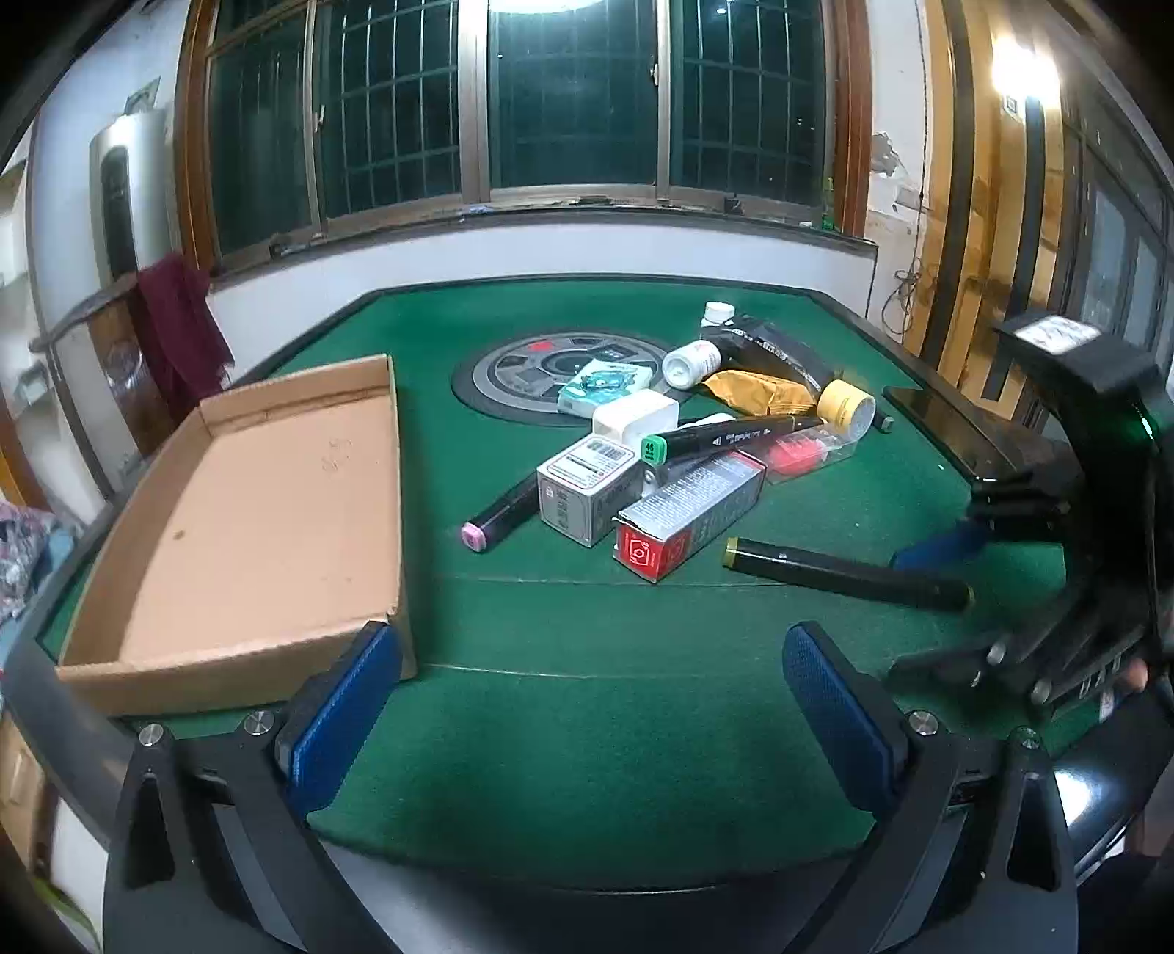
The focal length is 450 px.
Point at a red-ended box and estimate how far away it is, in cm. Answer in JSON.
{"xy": [690, 514], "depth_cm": 20.4}
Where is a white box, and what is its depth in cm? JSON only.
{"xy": [582, 485], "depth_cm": 21.1}
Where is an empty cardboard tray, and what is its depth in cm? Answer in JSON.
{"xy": [241, 507], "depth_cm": 23.7}
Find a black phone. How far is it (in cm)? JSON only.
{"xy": [954, 434], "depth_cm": 31.9}
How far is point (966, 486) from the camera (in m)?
0.259
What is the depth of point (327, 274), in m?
1.265
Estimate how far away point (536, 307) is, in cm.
57.0
